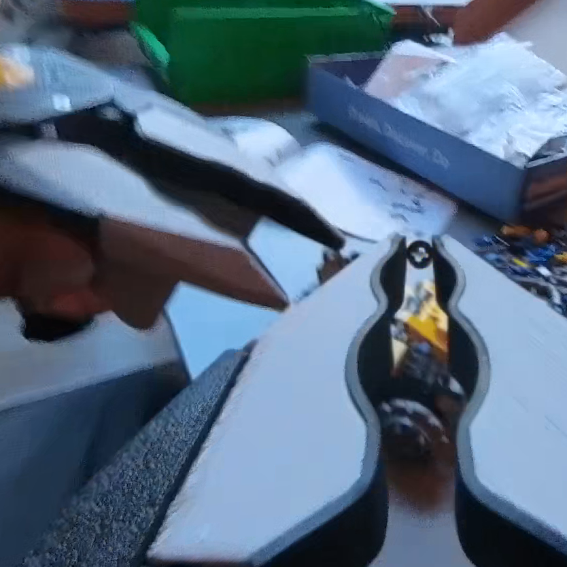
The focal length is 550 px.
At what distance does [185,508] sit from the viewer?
73mm

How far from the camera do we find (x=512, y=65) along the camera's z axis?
54.6 cm

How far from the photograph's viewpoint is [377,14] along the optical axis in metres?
0.735

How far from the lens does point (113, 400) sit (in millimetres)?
494

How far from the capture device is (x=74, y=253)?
0.826ft

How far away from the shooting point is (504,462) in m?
0.069

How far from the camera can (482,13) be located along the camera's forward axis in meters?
0.721

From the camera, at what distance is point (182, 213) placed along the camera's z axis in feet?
0.678

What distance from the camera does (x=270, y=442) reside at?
0.263ft
